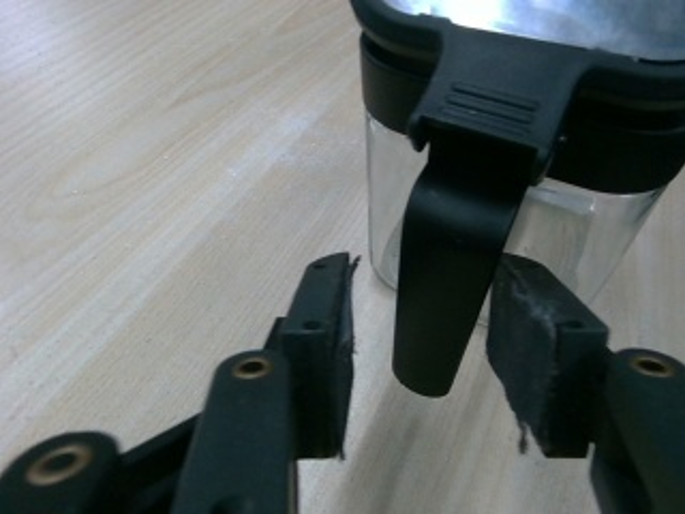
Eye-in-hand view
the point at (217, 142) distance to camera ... 0.215 meters.
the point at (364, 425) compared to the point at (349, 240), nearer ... The point at (364, 425).
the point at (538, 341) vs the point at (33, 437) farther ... The point at (33, 437).
